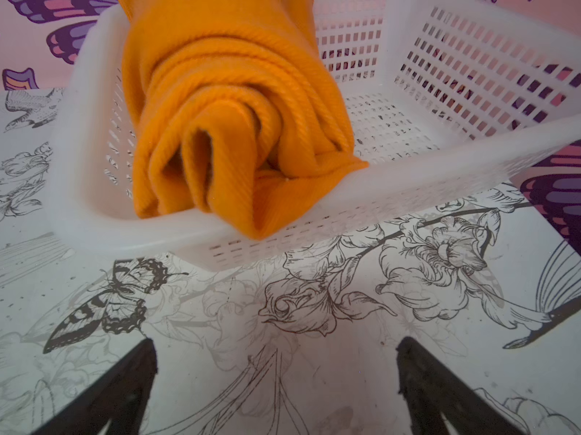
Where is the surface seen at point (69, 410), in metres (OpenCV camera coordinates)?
(-0.057, 0.047, 0.061)

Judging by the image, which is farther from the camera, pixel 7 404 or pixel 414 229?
pixel 414 229

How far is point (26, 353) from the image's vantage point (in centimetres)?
14.3

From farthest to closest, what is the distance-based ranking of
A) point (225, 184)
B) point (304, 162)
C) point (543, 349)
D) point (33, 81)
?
point (33, 81)
point (543, 349)
point (304, 162)
point (225, 184)

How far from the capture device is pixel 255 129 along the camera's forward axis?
77 millimetres

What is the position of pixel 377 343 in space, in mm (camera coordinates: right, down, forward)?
(55, 76, 162)

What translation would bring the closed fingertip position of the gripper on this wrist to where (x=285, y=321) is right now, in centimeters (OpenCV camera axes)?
(0.1, 1.6, 6.9)

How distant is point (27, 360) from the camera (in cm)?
14.1

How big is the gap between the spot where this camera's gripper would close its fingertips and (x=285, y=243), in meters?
0.079

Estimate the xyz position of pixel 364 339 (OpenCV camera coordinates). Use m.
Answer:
(0.047, 0.074, 0.163)

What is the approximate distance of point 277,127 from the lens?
0.082 metres

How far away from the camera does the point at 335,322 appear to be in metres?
0.167

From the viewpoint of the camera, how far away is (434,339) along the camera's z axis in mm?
166

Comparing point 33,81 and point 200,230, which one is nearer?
point 200,230

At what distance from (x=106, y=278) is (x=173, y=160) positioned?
0.148 meters

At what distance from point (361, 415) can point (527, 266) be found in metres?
0.173

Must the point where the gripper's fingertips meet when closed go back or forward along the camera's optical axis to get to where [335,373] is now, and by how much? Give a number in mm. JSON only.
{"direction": "forward", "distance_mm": 54}

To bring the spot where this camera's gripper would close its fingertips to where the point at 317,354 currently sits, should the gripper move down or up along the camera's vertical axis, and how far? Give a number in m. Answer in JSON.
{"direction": "down", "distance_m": 0.031}

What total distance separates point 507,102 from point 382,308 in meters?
0.223

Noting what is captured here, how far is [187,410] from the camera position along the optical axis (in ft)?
0.440

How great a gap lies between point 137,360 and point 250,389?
0.270 feet

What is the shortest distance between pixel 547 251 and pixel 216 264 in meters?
0.265

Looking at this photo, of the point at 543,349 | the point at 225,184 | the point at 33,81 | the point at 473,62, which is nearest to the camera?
the point at 225,184

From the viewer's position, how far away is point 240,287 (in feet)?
0.577

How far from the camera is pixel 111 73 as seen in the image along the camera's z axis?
146 millimetres

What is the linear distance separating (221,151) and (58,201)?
0.230 feet

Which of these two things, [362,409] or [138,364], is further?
[362,409]
